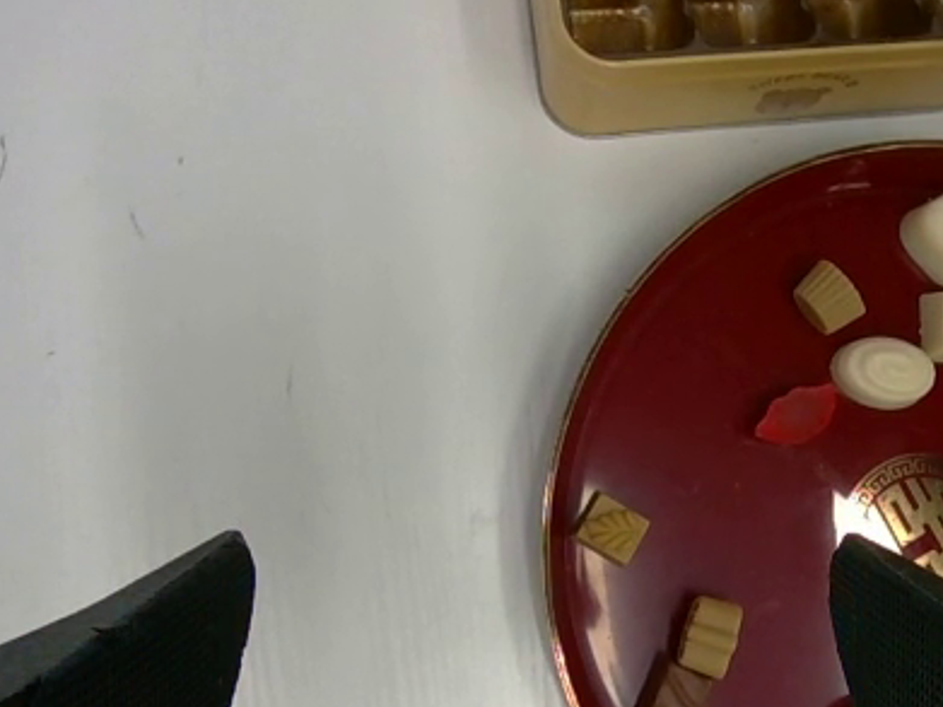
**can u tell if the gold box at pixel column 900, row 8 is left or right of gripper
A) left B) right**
B

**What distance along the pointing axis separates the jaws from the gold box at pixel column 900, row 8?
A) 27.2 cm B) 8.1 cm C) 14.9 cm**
A

